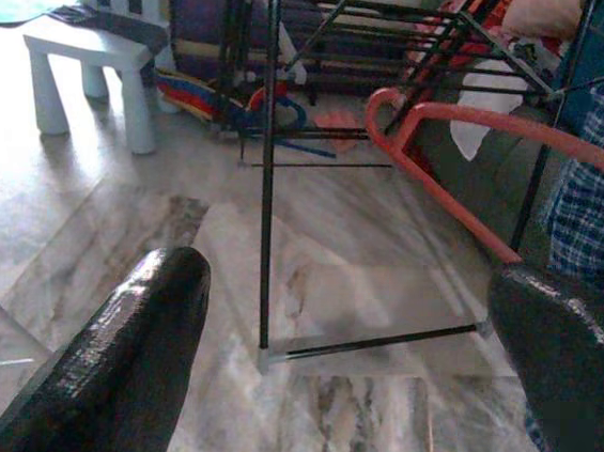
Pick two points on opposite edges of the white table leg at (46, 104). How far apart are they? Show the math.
Real size ≈ 19.7 cm
Edge pixels: (31, 52), (55, 134)
Size in the image = √((55 - 31)² + (134 - 52)²) = 85 px
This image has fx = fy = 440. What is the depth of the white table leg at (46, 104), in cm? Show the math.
Distance from the camera = focal length · real size / size in the image = 440 · 19.7 / 85 = 102.0 cm
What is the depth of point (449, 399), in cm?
89.8
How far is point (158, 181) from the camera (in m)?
1.10
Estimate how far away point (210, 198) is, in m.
1.10
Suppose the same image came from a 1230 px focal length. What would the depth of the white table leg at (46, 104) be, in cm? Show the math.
Distance from the camera = focal length · real size / size in the image = 1230 · 19.7 / 85 = 285.1 cm
